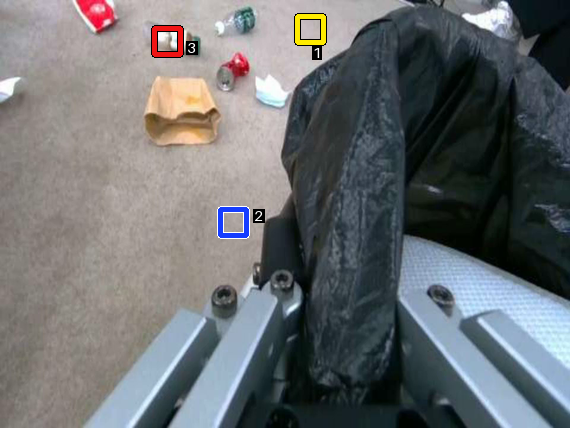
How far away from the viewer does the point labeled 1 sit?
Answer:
49.2 inches
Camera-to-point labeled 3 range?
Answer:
35.6 inches
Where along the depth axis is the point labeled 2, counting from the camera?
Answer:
24.5 inches
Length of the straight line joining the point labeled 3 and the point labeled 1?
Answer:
24.5 inches
